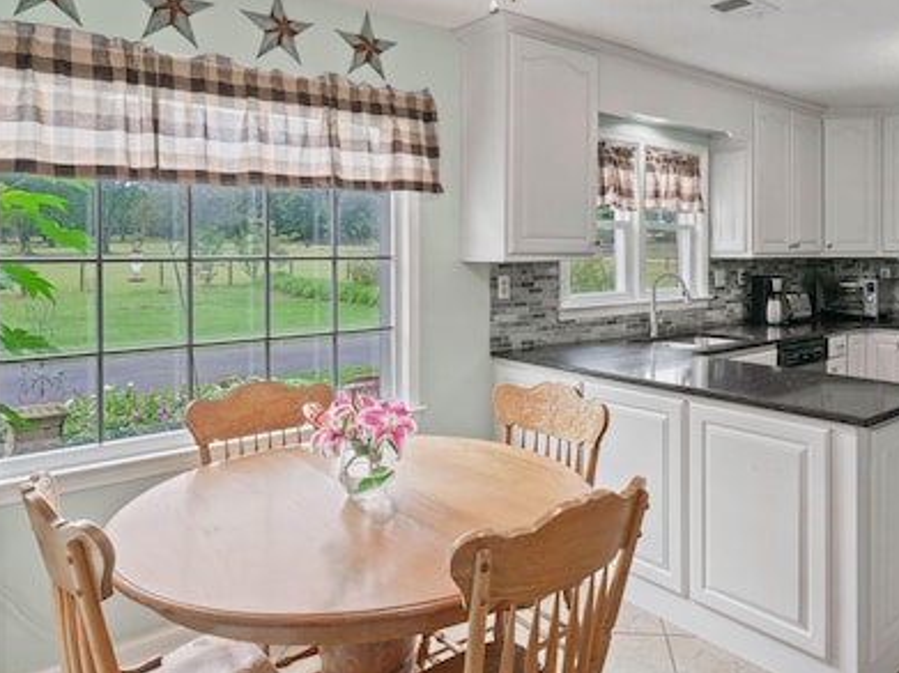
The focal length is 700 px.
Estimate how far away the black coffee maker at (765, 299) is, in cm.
478.1
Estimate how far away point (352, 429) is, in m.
1.75
